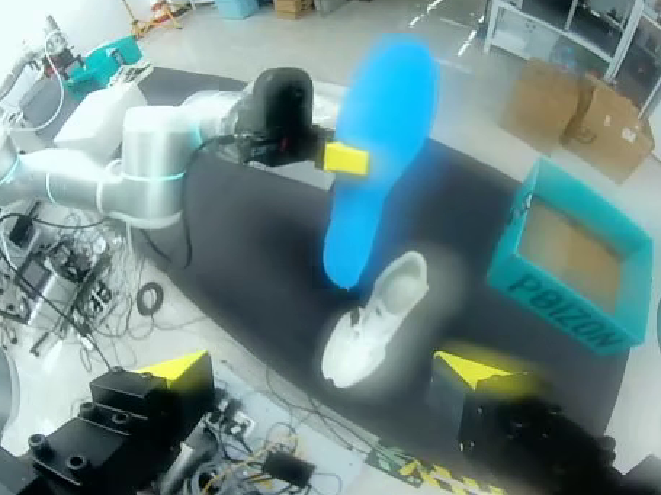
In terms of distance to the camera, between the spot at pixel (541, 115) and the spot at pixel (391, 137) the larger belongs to the spot at pixel (541, 115).
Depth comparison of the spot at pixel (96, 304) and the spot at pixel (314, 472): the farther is the spot at pixel (96, 304).
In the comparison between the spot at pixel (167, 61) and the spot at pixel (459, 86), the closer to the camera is the spot at pixel (459, 86).
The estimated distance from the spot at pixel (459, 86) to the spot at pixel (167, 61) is 310 cm.
